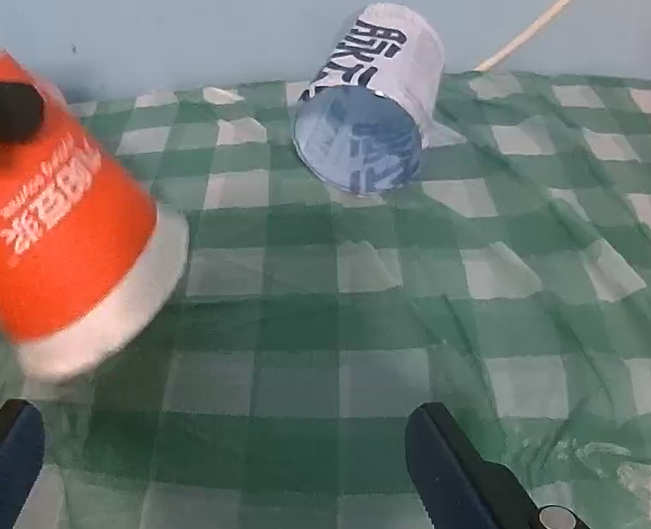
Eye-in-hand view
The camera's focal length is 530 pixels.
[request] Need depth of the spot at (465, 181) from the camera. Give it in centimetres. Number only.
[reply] 28.1
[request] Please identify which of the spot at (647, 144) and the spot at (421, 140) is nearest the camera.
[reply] spot at (421, 140)
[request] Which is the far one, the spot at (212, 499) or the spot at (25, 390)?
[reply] spot at (25, 390)
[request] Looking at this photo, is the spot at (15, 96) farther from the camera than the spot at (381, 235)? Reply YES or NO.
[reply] NO.
